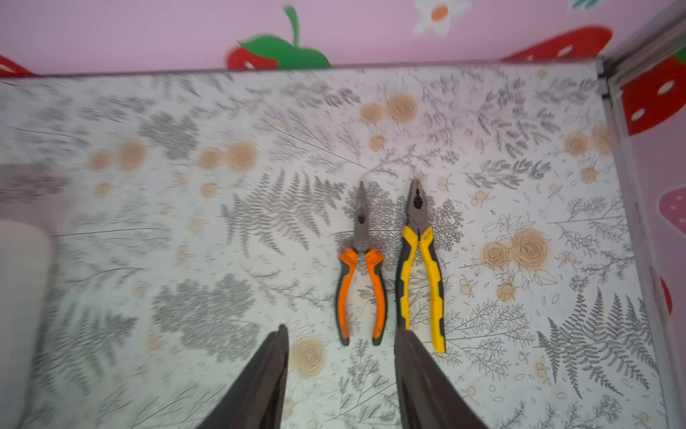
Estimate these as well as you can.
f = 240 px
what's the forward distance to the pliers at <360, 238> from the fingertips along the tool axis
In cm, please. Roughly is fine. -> 17 cm
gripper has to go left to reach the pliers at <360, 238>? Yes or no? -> No
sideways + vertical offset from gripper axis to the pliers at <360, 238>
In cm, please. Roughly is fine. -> Right 2 cm; down 6 cm
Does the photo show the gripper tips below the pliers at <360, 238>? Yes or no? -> Yes
